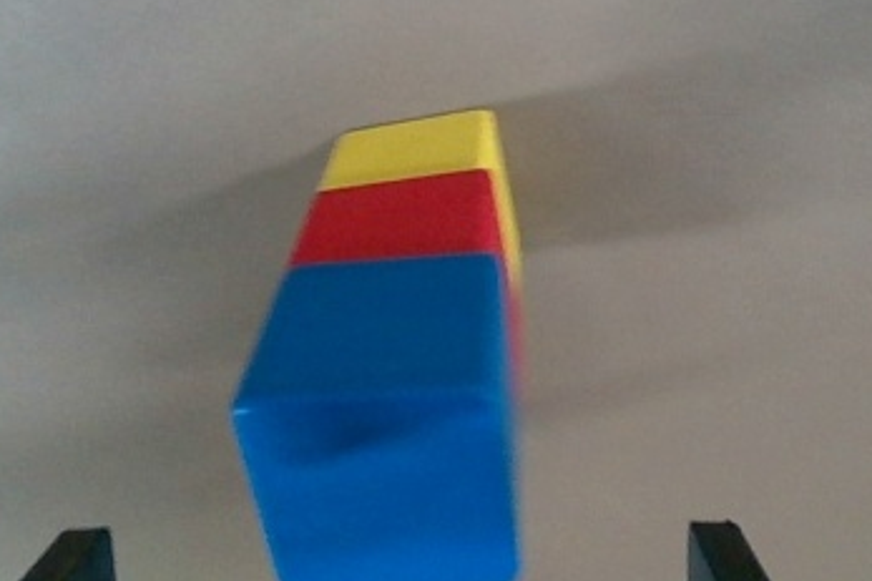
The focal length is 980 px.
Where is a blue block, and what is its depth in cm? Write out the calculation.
Location: (373, 396)
Edges: (238, 430), (511, 418)
Size in pixels = √((511 - 238)² + (430 - 418)²) = 273 px
Actual size ≈ 5.0 cm
Depth = focal length × actual size / size in pixels = 980 × 5.0 / 273 = 17.9 cm
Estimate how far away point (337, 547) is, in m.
0.186
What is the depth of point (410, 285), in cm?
21.1
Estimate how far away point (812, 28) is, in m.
0.287
